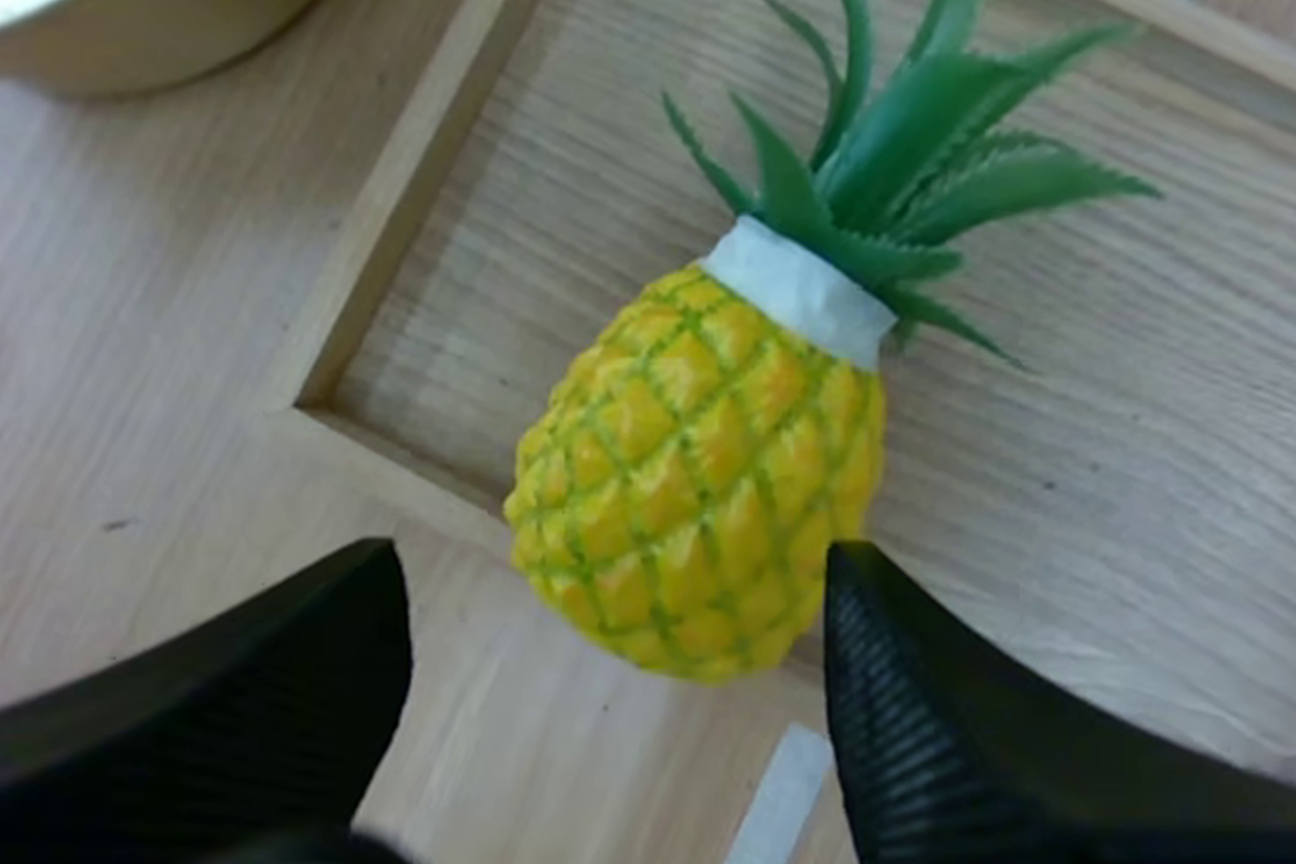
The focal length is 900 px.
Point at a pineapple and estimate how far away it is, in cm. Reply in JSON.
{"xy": [693, 470], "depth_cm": 13.2}
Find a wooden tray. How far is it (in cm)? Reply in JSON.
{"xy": [1208, 493], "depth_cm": 18.3}
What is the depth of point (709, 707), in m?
0.193
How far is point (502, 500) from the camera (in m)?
0.190
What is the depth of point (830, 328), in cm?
14.0
